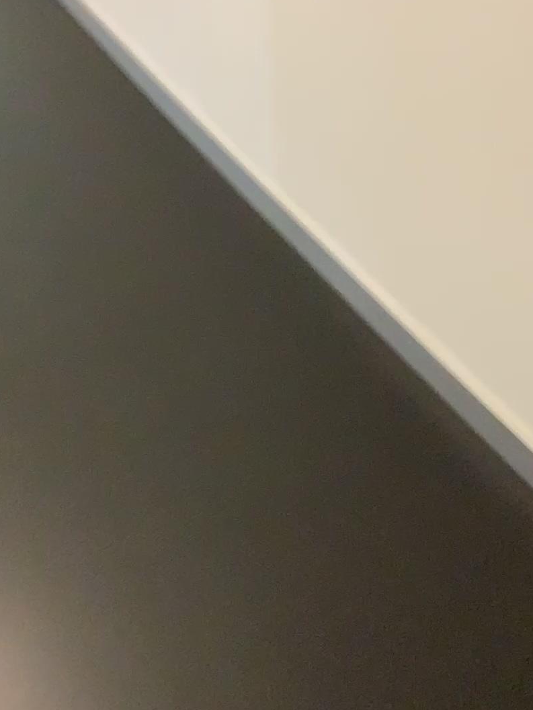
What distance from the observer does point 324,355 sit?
1.85 metres

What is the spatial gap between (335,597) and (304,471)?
0.23m

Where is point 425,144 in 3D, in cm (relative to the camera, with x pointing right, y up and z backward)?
(22, 30, -149)

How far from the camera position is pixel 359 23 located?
4.95 feet

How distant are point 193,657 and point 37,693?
215 millimetres

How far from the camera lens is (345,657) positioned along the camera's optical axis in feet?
4.77

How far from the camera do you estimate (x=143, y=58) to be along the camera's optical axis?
2.46m

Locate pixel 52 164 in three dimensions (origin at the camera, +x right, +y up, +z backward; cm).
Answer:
(-47, 42, -232)

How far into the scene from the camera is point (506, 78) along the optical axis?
1267mm

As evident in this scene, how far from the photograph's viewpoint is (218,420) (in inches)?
69.6

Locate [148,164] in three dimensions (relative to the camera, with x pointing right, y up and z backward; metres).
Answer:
(-0.25, 0.41, -2.29)

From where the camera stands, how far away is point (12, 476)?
172 centimetres

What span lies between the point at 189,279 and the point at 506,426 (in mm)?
689

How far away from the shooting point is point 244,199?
7.10 feet

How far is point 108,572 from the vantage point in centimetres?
158
